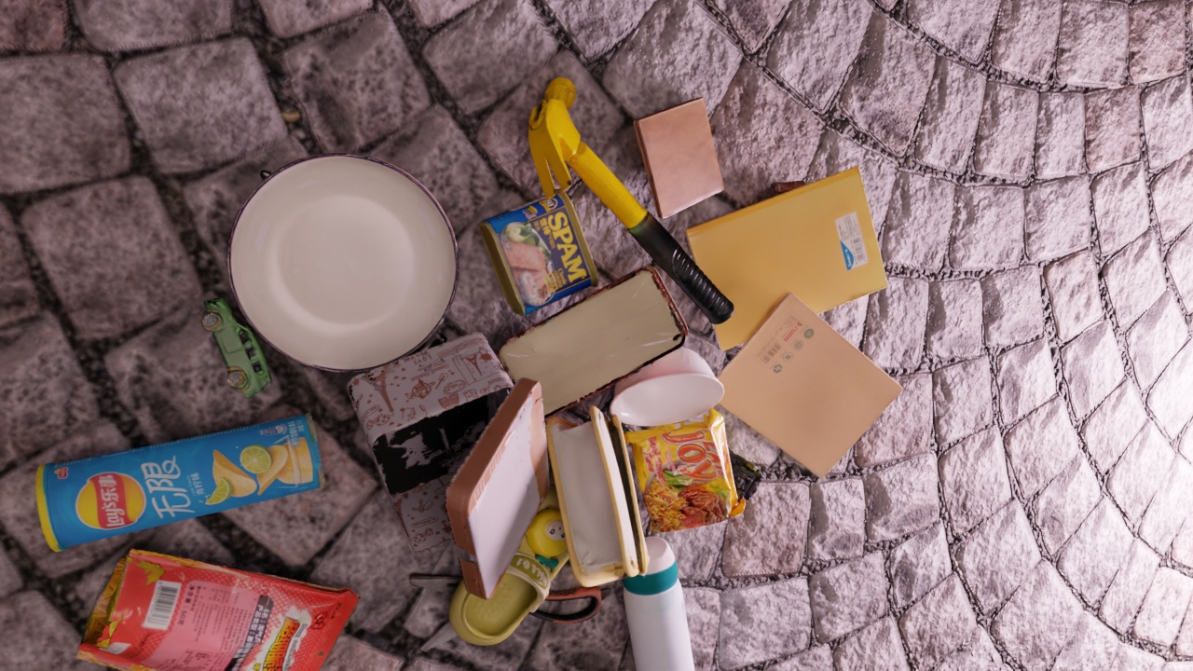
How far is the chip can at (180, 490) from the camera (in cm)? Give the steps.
Opposite edges: (38, 510), (320, 455)
Real size across the view ≈ 24.3 cm
Size in pixels = √((320 - 38)² + (510 - 455)²) = 287 px
Focal length ≈ 860 px
Distance = focal length × real size / size in pixels = 860 × 24.3 / 287 = 72.8 cm
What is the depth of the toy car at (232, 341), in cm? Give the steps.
Opposite edges: (215, 298), (256, 393)
Real size across the view ≈ 8.9 cm
Size in pixels = √((256 - 215)² + (393 - 298)²) = 103 px
Distance = focal length × real size / size in pixels = 860 × 8.9 / 103 = 74.3 cm
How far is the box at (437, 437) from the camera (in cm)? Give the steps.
Opposite edges: (407, 356), (496, 585)
Real size across the view ≈ 21.2 cm
Size in pixels = √((496 - 407)² + (585 - 356)²) = 246 px
Distance = focal length × real size / size in pixels = 860 × 21.2 / 246 = 74.1 cm
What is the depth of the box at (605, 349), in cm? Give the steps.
Opposite edges: (514, 380), (669, 295)
Real size across the view ≈ 16.7 cm
Size in pixels = √((669 - 514)² + (380 - 295)²) = 177 px
Distance = focal length × real size / size in pixels = 860 × 16.7 / 177 = 81.1 cm
